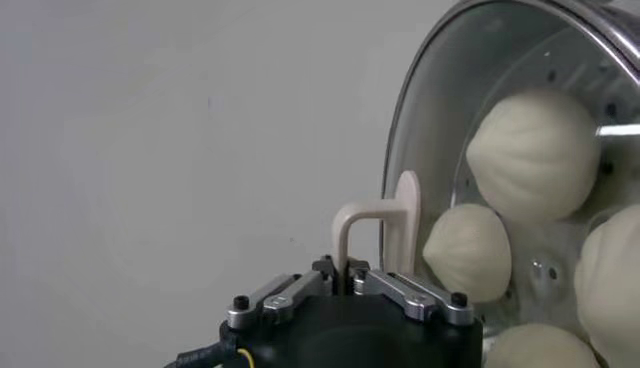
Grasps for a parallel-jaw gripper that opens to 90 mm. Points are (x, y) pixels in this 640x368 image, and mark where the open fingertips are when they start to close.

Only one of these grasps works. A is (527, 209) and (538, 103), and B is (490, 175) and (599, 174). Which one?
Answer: B

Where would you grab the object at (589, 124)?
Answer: [[526, 232], [540, 78]]

